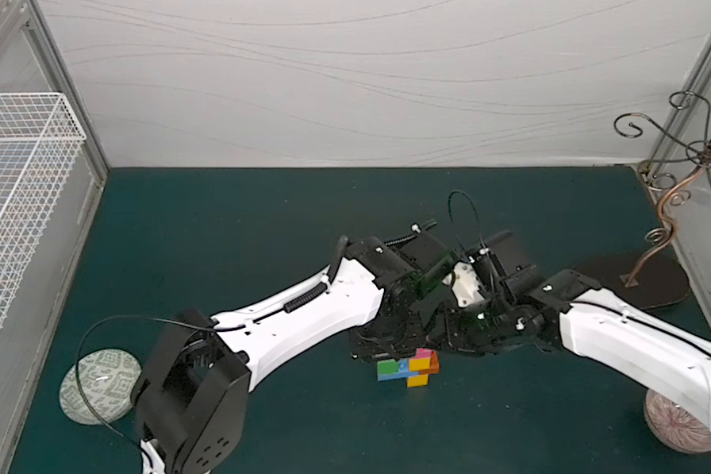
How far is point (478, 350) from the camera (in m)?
0.780
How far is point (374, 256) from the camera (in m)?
0.641
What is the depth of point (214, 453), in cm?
49.9
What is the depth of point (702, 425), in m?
0.493
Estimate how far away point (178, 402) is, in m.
0.509
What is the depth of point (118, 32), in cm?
101.3
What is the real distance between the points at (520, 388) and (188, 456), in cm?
60.0
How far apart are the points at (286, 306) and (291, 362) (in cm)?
6.2
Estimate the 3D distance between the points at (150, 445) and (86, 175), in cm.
85.0
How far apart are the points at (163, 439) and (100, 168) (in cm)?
87.2
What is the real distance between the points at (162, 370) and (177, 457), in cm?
7.4
